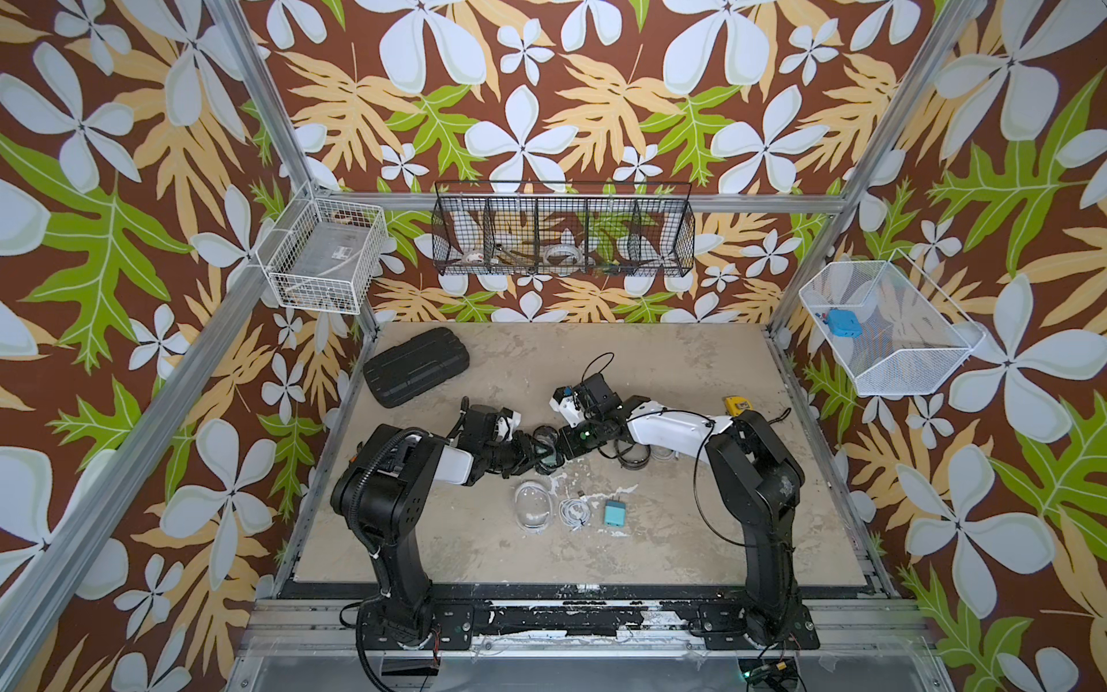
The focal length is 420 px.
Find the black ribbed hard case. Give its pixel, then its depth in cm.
(438, 353), 109.8 cm
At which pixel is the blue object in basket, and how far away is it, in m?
(841, 322), 0.872 m
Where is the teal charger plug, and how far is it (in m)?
(615, 512), 0.873 m
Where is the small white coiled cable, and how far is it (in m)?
(576, 512), 0.891 m
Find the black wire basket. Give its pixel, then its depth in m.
(540, 229), 0.998 m
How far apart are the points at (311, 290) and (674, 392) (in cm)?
85.0
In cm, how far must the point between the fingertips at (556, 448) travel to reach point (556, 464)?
3.4
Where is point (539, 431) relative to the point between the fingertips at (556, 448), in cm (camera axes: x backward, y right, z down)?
-1.2, -3.7, -3.9
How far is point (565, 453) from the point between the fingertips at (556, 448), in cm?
9.8
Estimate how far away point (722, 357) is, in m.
1.181
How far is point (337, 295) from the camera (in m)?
0.800
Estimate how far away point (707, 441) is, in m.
0.550
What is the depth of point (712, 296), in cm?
119.6
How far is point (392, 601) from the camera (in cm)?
62.4
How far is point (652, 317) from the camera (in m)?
1.259
